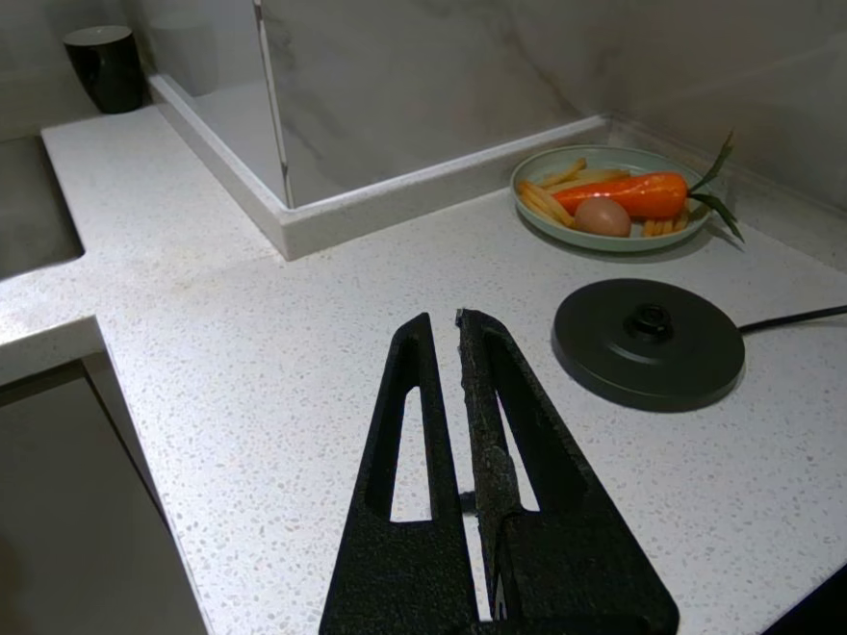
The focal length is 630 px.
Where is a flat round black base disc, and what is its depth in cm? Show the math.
Location: (647, 343)
Endpoints: (551, 329), (745, 362)
Size in pixels = sqrt((745 - 551)^2 + (362 - 329)^2) = 197 px
Physical size ≈ 13.6 cm
Depth = focal length * physical size / size in pixels = 630 * 13.6 / 197 = 43.5 cm
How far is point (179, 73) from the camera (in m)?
0.734
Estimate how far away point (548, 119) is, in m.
0.672
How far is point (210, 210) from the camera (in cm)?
65.8
